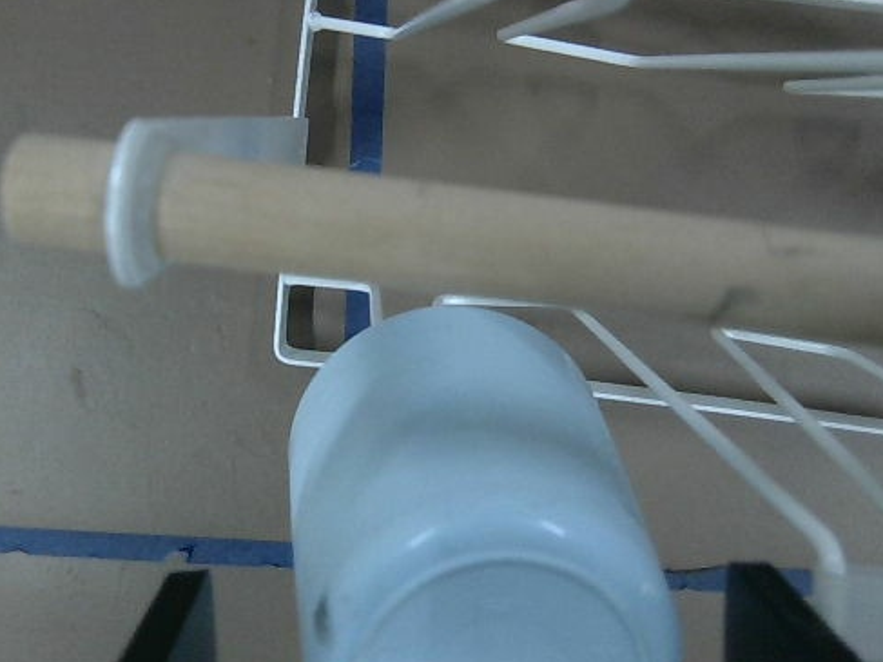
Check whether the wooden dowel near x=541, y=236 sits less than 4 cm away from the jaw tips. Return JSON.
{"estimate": false}
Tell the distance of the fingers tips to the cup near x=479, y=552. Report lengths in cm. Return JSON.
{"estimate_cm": 4.6}
